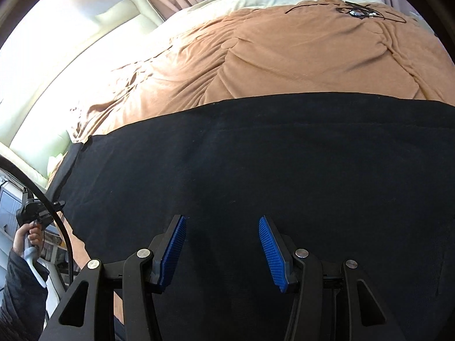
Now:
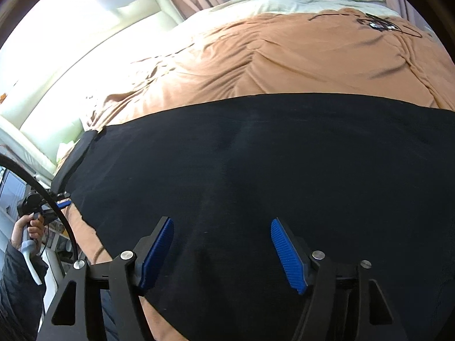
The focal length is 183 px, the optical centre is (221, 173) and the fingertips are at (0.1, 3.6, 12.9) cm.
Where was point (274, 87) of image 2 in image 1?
[243, 90]
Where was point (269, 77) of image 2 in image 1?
[239, 79]
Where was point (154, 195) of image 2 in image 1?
[132, 207]
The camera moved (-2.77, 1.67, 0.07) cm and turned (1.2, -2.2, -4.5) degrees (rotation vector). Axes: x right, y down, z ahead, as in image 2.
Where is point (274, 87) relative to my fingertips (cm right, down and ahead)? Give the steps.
Match in image 1: (243, 90)
Lens distortion: too large to triangulate
Depth by eye: about 24.9 cm
Right of the camera: about 8.1 cm
Down from the camera: about -13.2 cm
Offset = (right, down, depth) - fingertips = (8.1, -13.2, 24.9) - (0.1, 3.6, 12.9) = (8.0, -16.8, 12.0) cm
If I closed now, would that point be between the fingertips? no
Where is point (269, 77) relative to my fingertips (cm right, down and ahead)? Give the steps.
Match in image 1: (239, 79)
Lens distortion: too large to triangulate
Depth by eye: about 27.1 cm
Right of the camera: about 8.0 cm
Down from the camera: about -16.3 cm
Offset = (right, down, depth) - fingertips = (8.0, -16.3, 27.1) - (0.1, 3.6, 12.9) = (7.9, -19.9, 14.2) cm
If I closed now, would that point be between the fingertips? no
